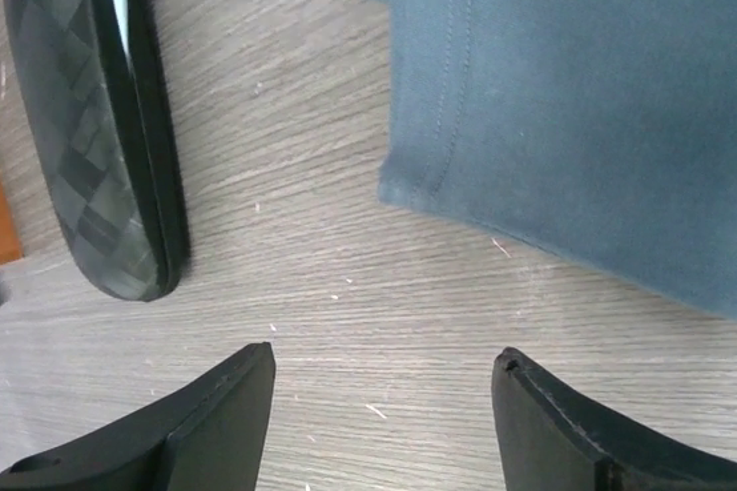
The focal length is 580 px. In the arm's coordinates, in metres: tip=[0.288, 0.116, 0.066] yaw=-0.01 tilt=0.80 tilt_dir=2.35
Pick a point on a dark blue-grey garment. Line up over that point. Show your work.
Dark blue-grey garment: at (676, 117)
Where the gripper would land: (479, 296)
Offset right in the image ≈ 0.053 m
Offset up in the image ≈ 0.060 m
Image right, in the arm's axes = (cos(yaw), sin(yaw)) = (cos(-0.01), sin(-0.01)) = (1.000, -0.010)
Image up, in the arm's axes = (-sin(yaw), cos(yaw)) = (0.010, 1.000)
Move = offset right × image right + offset up × image up = 0.053 × (1.000, -0.010) + 0.060 × (0.010, 1.000) = (0.054, 0.059) m
Goal = tip + move = (0.288, 0.116) + (0.054, 0.059) = (0.342, 0.175) m
Length of the move = √(0.054² + 0.059²) = 0.080 m
Already lined up (within 0.02 m)? 0.080 ≥ 0.02, so no
